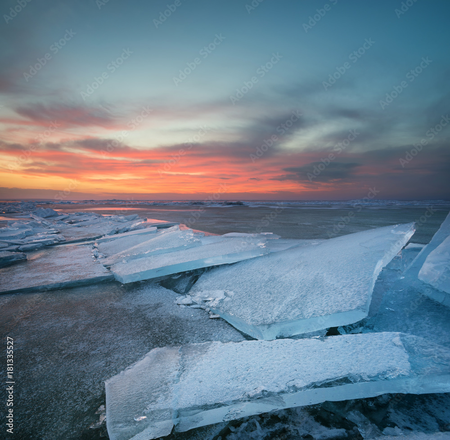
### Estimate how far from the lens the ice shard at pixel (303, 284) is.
about 169.9 cm

